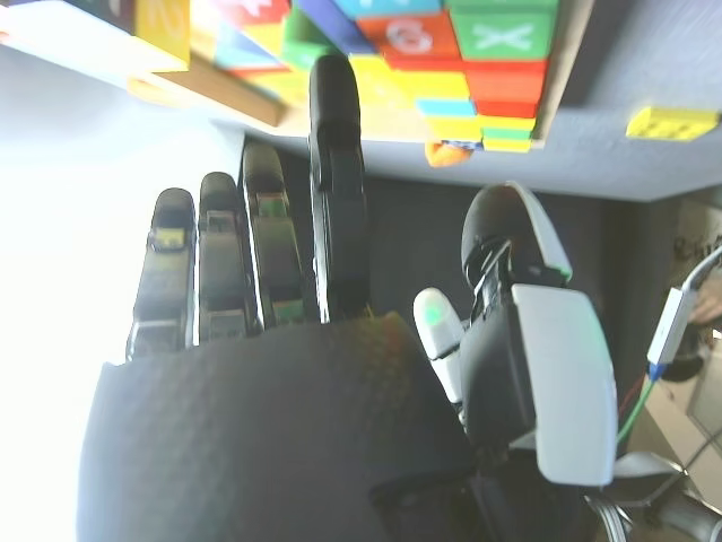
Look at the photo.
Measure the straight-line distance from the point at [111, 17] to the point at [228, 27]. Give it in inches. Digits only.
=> 2.9
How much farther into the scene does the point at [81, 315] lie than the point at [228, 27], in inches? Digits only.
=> 7.7
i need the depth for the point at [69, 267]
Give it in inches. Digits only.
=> 14.8
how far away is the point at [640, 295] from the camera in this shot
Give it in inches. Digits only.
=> 33.1
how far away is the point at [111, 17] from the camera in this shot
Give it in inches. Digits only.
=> 5.3
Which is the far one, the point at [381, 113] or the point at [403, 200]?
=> point at [403, 200]
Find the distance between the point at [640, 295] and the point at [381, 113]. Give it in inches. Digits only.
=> 34.9
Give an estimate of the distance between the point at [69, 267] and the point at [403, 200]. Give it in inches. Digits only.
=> 22.6
